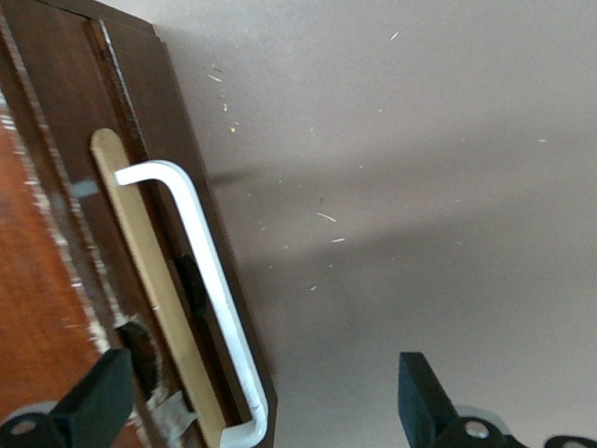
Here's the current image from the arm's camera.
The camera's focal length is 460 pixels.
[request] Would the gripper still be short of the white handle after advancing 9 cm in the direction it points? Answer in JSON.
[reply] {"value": false}
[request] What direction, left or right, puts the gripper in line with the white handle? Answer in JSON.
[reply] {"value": "left"}
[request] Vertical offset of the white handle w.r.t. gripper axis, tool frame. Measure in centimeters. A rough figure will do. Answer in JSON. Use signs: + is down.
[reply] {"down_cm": 7}
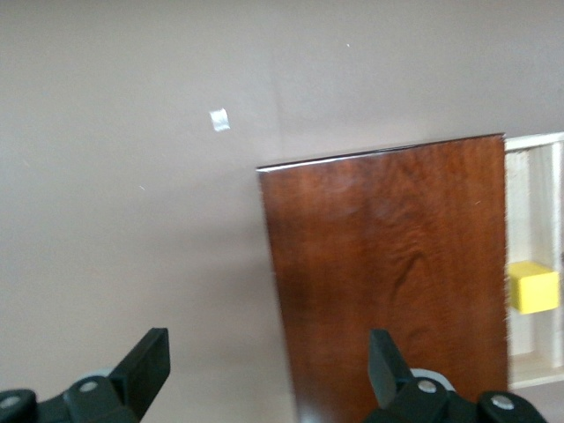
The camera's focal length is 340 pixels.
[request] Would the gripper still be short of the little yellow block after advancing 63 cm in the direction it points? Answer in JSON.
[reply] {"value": false}
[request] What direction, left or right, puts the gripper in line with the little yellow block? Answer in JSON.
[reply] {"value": "right"}
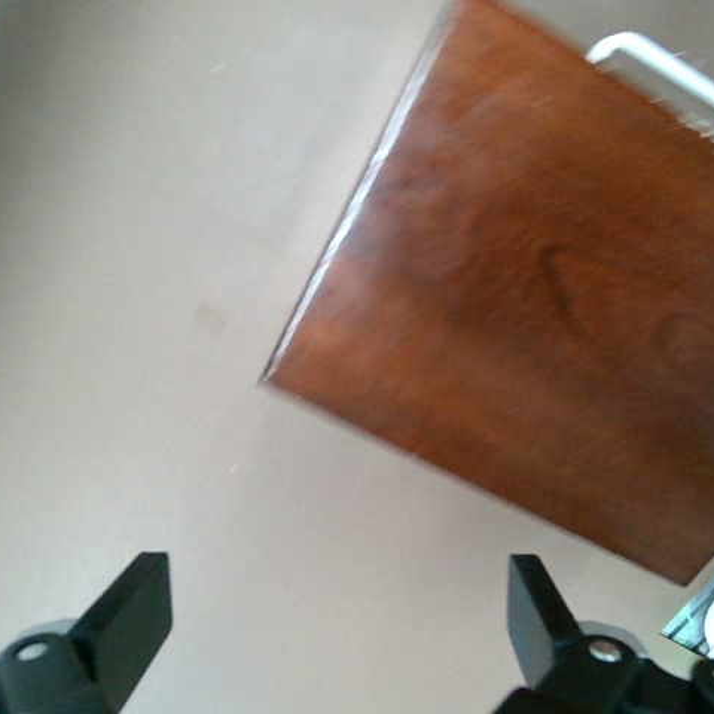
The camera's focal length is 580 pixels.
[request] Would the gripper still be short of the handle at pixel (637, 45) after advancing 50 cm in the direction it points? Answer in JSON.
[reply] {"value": false}
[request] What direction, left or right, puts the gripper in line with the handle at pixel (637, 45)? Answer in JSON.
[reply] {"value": "right"}
